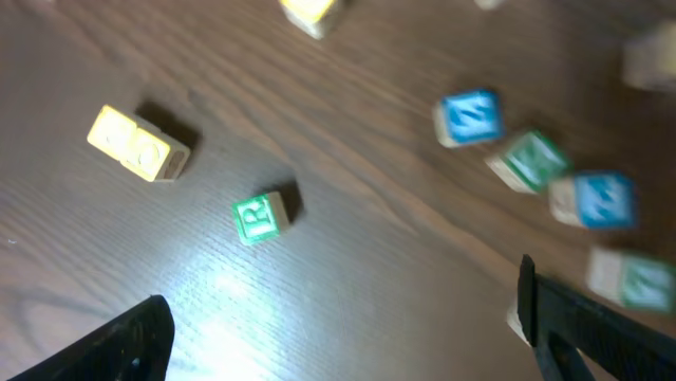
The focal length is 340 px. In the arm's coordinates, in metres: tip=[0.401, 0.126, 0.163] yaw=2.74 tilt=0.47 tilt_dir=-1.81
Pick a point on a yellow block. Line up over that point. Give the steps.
Yellow block: pixel (113, 128)
Spot straight below the gripper: (353, 241)
Gap right in the image ≈ -0.173 m
Gap up in the image ≈ 0.082 m
Image right, in the arm's axes = (cos(yaw), sin(yaw)) = (cos(2.74), sin(2.74)) = (-0.920, 0.391)
Image up, in the arm's axes = (-sin(yaw), cos(yaw)) = (-0.391, -0.920)
Move = gap right × image right + gap up × image up = -0.173 × (-0.920, 0.391) + 0.082 × (-0.391, -0.920) = (0.127, -0.143) m
Goal = tip + move = (0.401, 0.126) + (0.127, -0.143) = (0.528, -0.017) m
Length of the move = √(0.127² + (-0.143)²) = 0.191 m
Lined up to begin with (within 0.02 m)? 0.191 ≥ 0.02, so no
